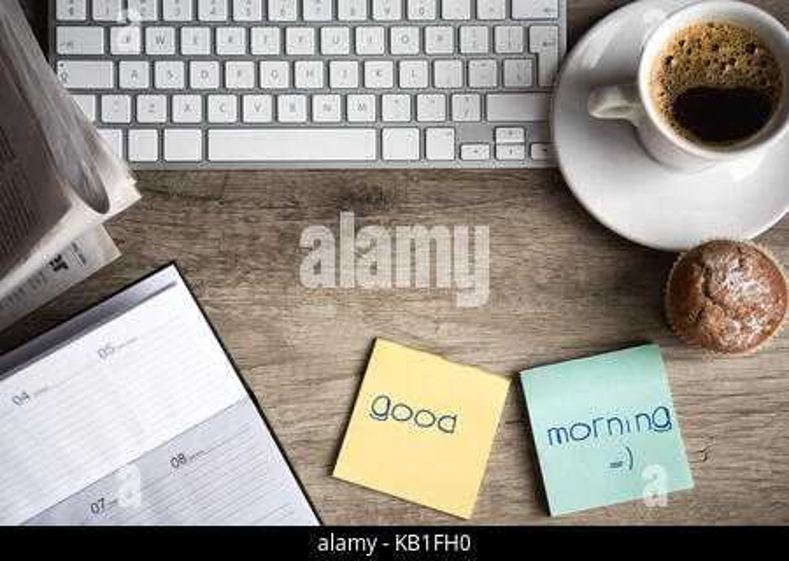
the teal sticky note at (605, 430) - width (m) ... 0.082
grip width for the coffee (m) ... 0.067
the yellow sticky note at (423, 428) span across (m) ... 0.078
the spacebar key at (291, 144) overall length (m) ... 0.090
